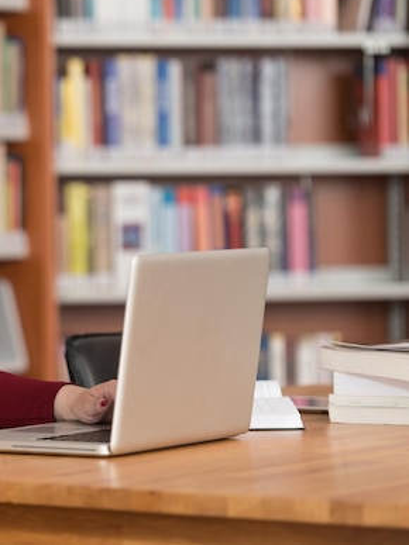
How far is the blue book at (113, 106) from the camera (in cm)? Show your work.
Opposite edges: (111, 56), (113, 145)
True size ~ 26.3 cm
Size in the image = sqrt((113 - 111)**2 + (145 - 56)**2) = 89 px
Focal length ~ 2130 px
Distance = focal length * true size / size in the image = 2130 * 26.3 / 89 = 629.4 cm
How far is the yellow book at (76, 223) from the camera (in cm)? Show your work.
Opposite edges: (76, 181), (77, 275)
True size ~ 27.6 cm
Size in the image = sqrt((77 - 76)**2 + (275 - 181)**2) = 94 px
Distance = focal length * true size / size in the image = 2130 * 27.6 / 94 = 625.4 cm
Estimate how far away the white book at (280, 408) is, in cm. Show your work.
Opposite edges: (249, 426), (304, 426)
True size ~ 7.7 cm
Size in the image = 304 - 249 = 55 px
Distance = focal length * true size / size in the image = 2130 * 7.7 / 55 = 298.2 cm
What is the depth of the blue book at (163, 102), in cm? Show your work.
Opposite edges: (163, 57), (163, 146)
True size ~ 26.3 cm
Size in the image = 146 - 57 = 89 px
Distance = focal length * true size / size in the image = 2130 * 26.3 / 89 = 629.4 cm
